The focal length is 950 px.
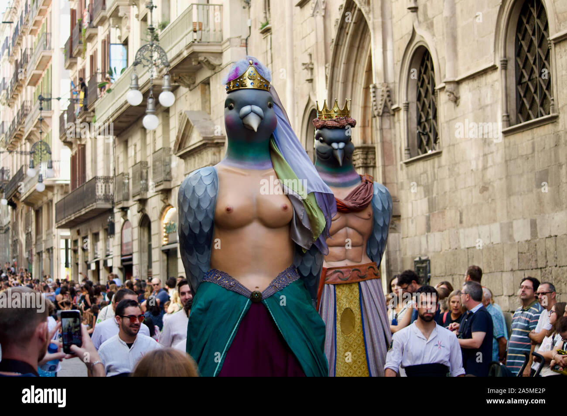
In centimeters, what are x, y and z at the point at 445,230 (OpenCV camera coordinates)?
(243, 34, 1434)

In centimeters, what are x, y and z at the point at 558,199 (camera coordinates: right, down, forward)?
(327, -11, 1131)

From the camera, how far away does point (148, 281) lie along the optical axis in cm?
2408

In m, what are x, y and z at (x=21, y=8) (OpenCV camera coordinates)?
(-16.87, -12.80, 61.28)

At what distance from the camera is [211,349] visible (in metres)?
5.39

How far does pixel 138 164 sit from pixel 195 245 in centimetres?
2636

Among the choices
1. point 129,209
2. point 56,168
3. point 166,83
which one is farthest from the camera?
point 56,168

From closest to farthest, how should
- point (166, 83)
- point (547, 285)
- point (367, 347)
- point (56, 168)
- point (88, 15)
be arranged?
point (367, 347), point (547, 285), point (166, 83), point (88, 15), point (56, 168)

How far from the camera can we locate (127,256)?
111 feet

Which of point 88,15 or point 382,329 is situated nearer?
point 382,329

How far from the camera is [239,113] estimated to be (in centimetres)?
562

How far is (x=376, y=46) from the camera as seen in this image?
1627 cm

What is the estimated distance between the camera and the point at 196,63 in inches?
1019

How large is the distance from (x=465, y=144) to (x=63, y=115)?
33.9 meters

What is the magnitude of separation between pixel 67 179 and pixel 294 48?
91.5 ft

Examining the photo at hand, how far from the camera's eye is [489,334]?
848cm

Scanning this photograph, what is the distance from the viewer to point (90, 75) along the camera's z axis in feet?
133

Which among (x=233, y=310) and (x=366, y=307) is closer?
(x=233, y=310)

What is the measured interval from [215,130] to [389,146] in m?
9.42

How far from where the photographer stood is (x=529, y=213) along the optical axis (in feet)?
39.4

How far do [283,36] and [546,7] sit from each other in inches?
431

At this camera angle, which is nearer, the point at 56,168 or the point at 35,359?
the point at 35,359

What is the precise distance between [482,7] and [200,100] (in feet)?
47.1
